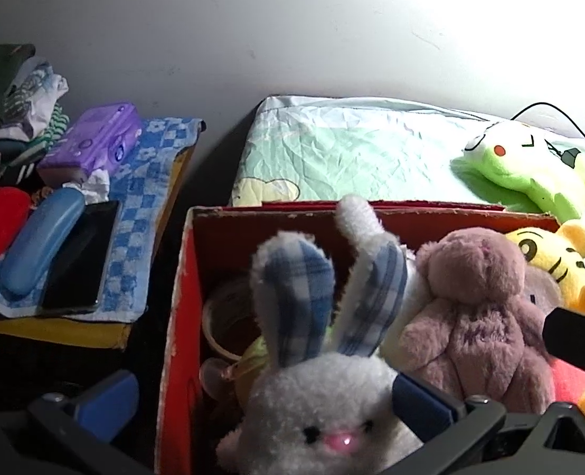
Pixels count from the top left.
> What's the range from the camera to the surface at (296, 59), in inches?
Somewhere near 24 in.
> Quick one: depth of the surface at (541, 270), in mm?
Somewhere near 228 mm.
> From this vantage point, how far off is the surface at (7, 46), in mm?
I'd estimate 461 mm.
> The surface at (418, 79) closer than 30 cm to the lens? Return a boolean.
False
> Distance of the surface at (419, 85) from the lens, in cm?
Its depth is about 63 cm.
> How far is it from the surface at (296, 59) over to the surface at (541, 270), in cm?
Somewhere around 53 cm.
